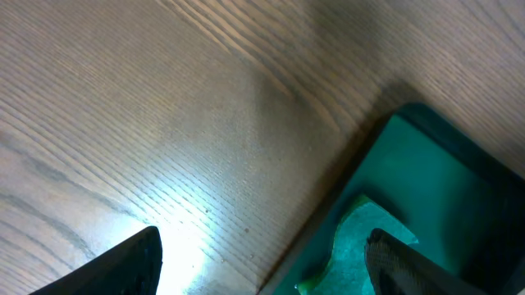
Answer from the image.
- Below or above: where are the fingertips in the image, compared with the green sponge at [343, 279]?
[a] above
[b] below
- a
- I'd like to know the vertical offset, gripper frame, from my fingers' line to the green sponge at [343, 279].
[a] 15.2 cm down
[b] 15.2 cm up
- a
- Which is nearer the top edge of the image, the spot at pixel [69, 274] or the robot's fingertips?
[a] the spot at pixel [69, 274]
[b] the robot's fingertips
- b
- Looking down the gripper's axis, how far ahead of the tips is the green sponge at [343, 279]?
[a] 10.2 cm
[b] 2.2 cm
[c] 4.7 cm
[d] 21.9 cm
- a
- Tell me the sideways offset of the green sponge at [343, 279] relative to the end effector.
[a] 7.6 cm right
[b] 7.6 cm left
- a
